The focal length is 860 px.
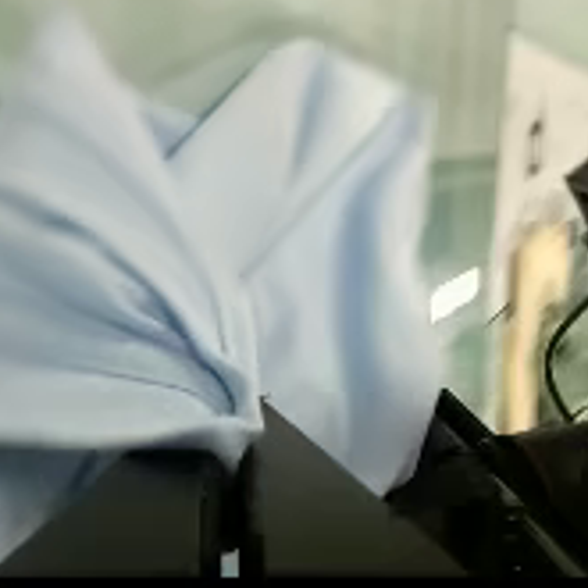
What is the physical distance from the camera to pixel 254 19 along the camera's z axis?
353 millimetres

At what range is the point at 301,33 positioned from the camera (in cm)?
39.0

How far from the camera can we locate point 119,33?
27.7 cm

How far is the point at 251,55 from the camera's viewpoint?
35.1cm

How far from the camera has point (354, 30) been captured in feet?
1.44

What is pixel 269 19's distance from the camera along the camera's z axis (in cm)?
36.3

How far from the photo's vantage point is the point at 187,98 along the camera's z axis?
0.31m
